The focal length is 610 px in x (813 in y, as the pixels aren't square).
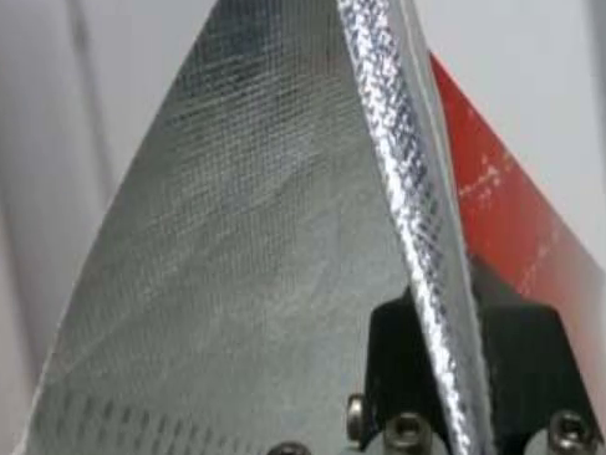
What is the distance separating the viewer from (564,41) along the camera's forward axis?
0.83 metres

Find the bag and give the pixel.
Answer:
[239,287]

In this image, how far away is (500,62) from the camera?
0.93 metres

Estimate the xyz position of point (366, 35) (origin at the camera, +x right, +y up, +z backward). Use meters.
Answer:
(0.013, 0.028, -0.119)

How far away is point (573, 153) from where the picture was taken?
0.83 m

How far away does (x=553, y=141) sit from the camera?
0.86 metres

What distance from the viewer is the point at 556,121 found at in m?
0.85

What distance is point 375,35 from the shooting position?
0.12 m

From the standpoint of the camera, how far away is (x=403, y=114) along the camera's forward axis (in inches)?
4.47

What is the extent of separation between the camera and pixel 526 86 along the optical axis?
2.937 ft
